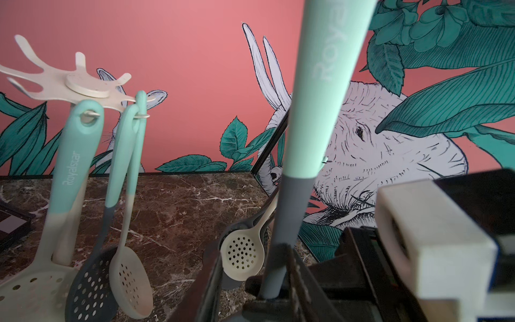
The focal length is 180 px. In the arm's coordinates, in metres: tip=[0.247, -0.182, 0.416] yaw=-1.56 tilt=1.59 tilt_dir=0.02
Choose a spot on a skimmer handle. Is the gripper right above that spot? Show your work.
Skimmer handle: pixel (315, 111)
Spot straight below the gripper: (253, 258)
Offset right in the image ~ -0.019 m (measured parallel to the ground, though from here the point appears right of the landing spot)
Offset up in the image ~ -0.008 m (measured parallel to the ground, though from here the point appears above the landing spot)
Image right, in the arm's axes = (cos(yaw), sin(yaw)) = (cos(-1.56), sin(-1.56)) = (0.011, -1.000)
Image up, in the arm's axes = (-sin(yaw), cos(yaw)) = (1.000, 0.011)
Move = offset right * image right + offset up * image up = -0.019 * (0.011, -1.000) + (-0.008) * (1.000, 0.011) = (-0.008, 0.019) m
New position = tip + move = (0.247, -0.182) + (-0.008, 0.019) = (0.239, -0.163) m
Distance to move = sqrt((-0.008)**2 + 0.019**2) = 0.021 m
Lined up (within 0.02 m)? 0.021 >= 0.02, so no
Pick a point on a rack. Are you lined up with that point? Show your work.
Rack: pixel (88, 89)
Spot straight below the gripper: (253, 258)
Offset right in the image ~ -0.139 m
Offset up in the image ~ 0.074 m
Image right, in the arm's axes = (cos(yaw), sin(yaw)) = (cos(-1.56), sin(-1.56)) = (0.011, -1.000)
Image up, in the arm's axes = (-sin(yaw), cos(yaw)) = (1.000, 0.011)
Move = offset right * image right + offset up * image up = -0.139 * (0.011, -1.000) + 0.074 * (1.000, 0.011) = (0.072, 0.140) m
New position = tip + move = (0.247, -0.182) + (0.072, 0.140) = (0.319, -0.042) m
Distance to move = sqrt(0.072**2 + 0.140**2) = 0.157 m
Lined up (within 0.02 m)? 0.157 >= 0.02, so no
